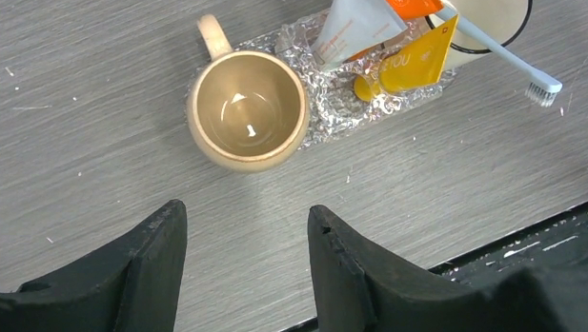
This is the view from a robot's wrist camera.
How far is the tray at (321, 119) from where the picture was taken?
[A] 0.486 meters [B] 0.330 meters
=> [B] 0.330 meters
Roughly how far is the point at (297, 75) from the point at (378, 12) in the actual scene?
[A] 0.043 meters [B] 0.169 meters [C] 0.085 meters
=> [C] 0.085 meters
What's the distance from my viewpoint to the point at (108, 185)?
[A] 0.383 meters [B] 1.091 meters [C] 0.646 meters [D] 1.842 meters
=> [A] 0.383 meters
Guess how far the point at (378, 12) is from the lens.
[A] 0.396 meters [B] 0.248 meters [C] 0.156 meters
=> [B] 0.248 meters
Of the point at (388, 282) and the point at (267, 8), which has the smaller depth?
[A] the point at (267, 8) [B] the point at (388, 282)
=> [B] the point at (388, 282)
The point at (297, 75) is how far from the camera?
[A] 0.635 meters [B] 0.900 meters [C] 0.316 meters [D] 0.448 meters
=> [C] 0.316 meters
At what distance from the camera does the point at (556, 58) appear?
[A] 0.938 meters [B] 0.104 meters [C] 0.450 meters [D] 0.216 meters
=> [C] 0.450 meters
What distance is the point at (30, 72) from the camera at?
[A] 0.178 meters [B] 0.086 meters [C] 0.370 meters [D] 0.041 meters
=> [C] 0.370 meters
